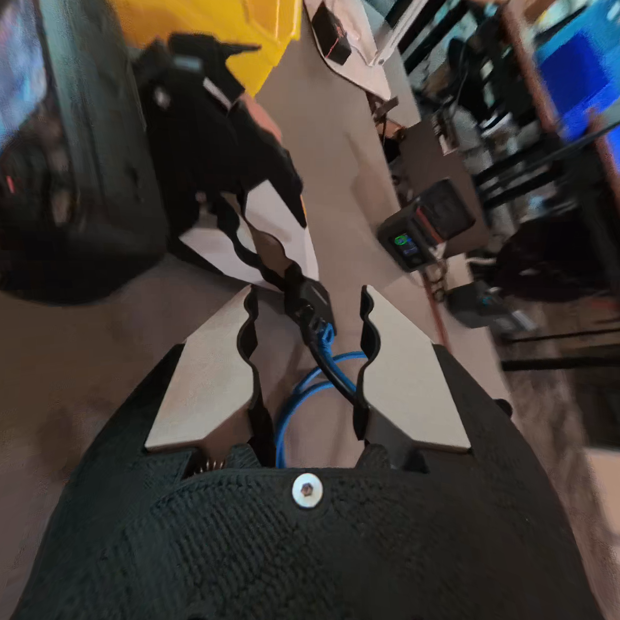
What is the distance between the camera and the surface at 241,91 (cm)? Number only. 13.7
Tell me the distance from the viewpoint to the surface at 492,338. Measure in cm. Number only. 211.3
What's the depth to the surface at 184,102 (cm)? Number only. 10.5
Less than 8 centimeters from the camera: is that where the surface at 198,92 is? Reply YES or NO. NO
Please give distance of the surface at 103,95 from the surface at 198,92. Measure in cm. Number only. 4.7
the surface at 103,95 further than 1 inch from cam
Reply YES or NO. YES
